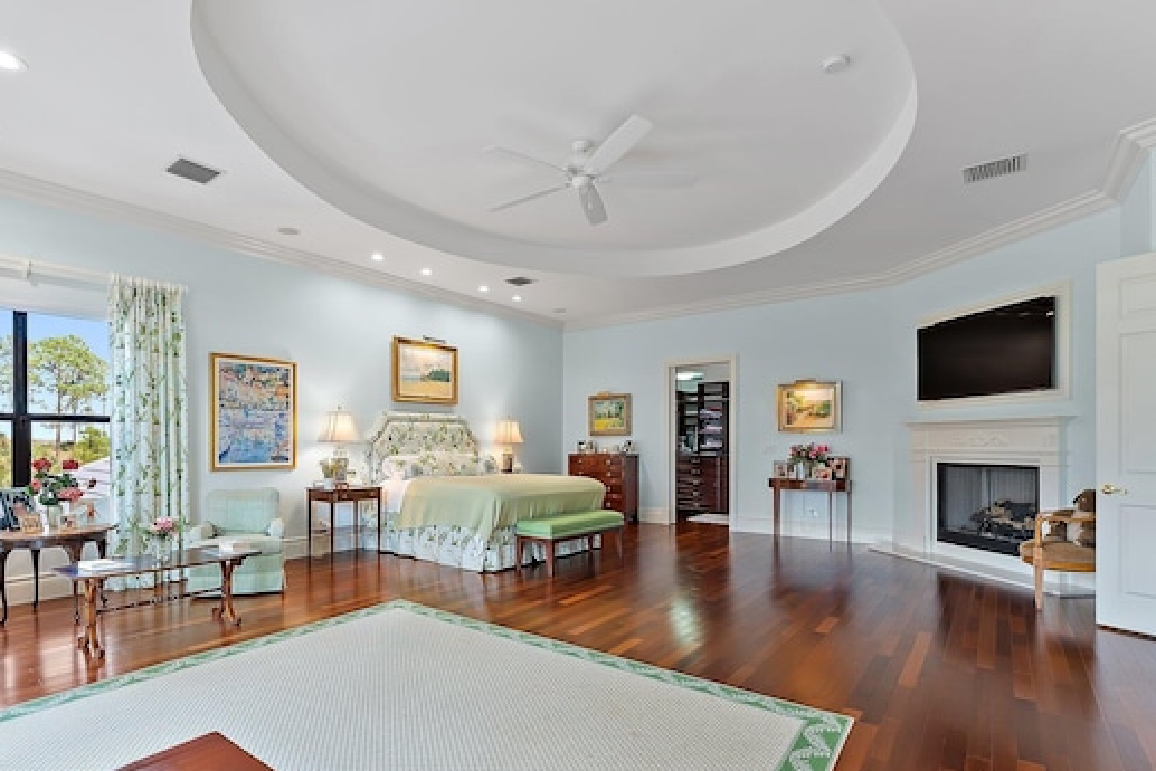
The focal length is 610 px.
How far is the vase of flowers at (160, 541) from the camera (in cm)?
409.4
